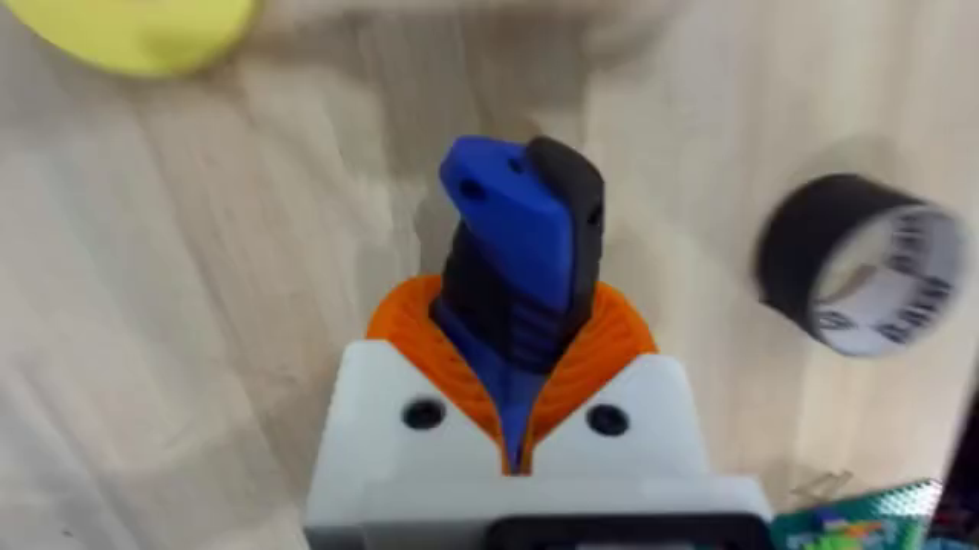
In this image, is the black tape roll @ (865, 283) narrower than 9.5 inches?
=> Yep
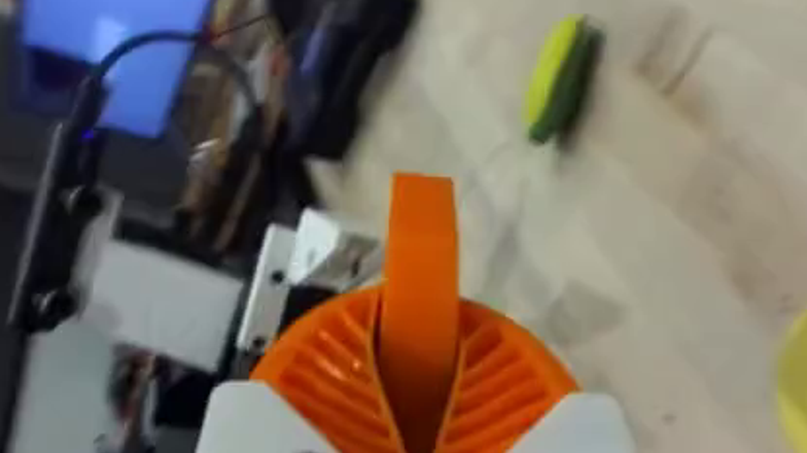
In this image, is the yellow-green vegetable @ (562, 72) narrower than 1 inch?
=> Nope
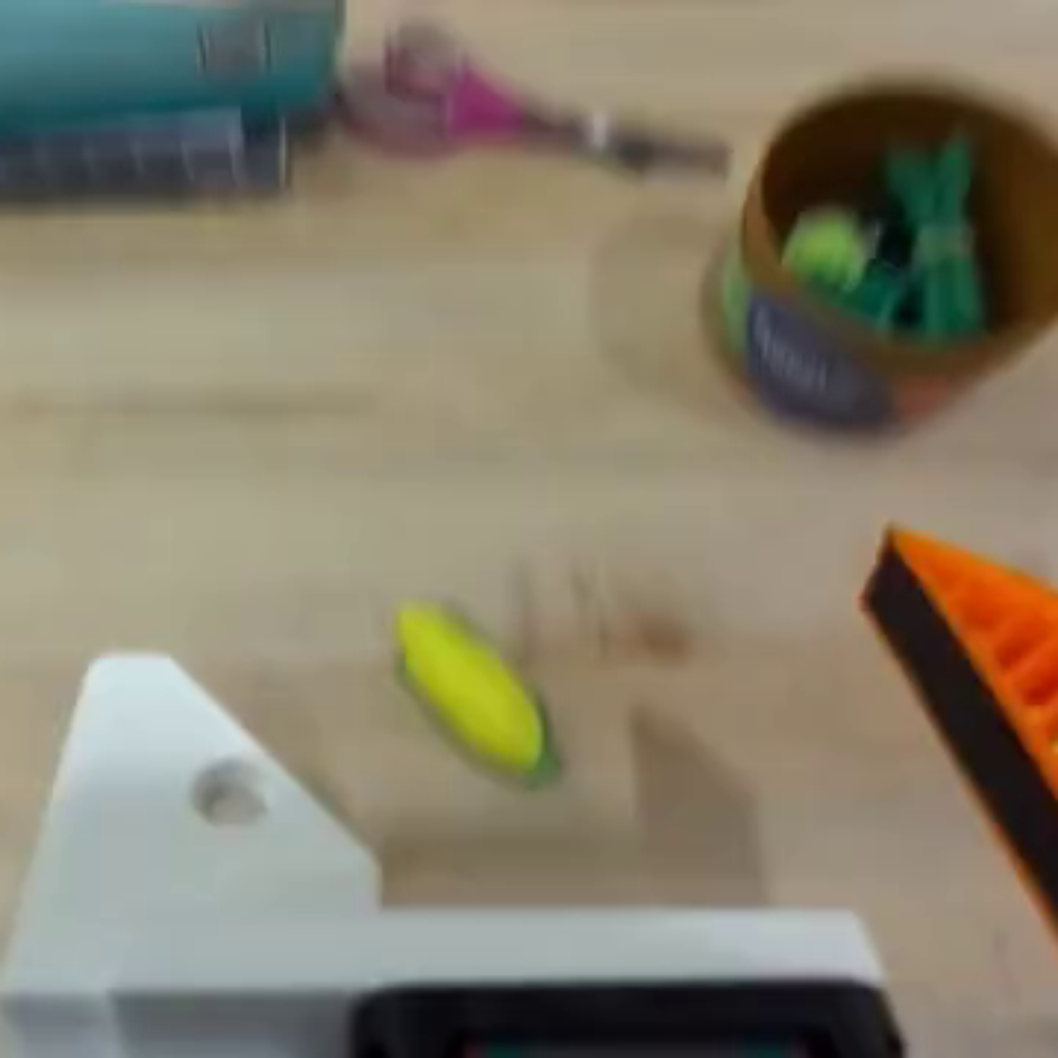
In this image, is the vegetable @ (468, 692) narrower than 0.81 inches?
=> Nope
